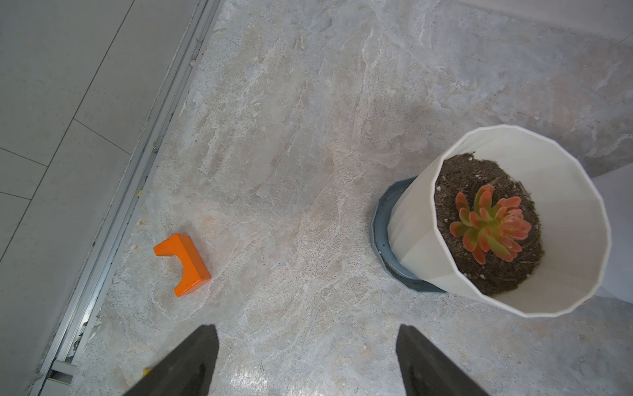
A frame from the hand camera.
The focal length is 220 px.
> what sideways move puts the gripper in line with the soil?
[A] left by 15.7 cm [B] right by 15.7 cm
B
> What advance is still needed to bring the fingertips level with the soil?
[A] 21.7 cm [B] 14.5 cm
B
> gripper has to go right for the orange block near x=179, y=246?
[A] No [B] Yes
A
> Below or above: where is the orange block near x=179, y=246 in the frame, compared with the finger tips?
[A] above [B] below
A
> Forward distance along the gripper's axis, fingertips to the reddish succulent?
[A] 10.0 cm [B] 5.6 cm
A
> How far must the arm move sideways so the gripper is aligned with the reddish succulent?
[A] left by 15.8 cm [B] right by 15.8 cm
B
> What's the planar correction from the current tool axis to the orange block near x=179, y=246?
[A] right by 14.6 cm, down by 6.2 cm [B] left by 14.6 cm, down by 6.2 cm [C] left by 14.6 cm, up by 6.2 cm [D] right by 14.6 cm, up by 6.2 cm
B
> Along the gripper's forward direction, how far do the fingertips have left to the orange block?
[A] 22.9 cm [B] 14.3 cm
B
